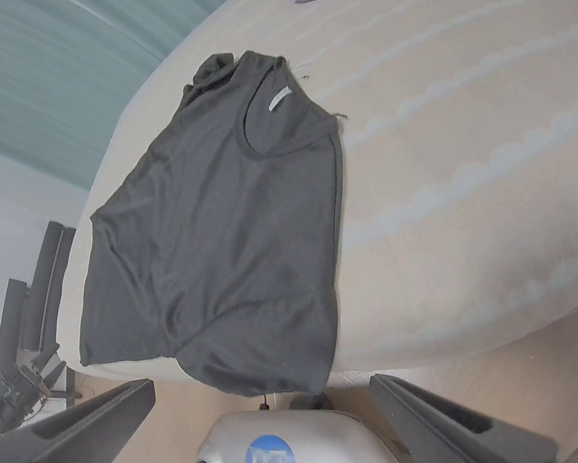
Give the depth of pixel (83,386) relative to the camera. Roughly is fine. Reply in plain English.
Approximately 129 centimeters.
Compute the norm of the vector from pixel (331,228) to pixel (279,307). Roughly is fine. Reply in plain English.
Approximately 6 centimeters.
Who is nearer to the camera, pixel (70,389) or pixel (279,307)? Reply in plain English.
Pixel (279,307), it seems.
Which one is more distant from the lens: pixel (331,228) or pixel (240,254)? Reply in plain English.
Pixel (240,254) is deeper.
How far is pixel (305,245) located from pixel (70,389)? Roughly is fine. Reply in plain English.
I'd say 253 centimeters.
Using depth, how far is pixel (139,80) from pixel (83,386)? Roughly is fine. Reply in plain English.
roughly 253 centimeters
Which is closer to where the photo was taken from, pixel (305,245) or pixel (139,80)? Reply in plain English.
Pixel (305,245) is nearer the lens.
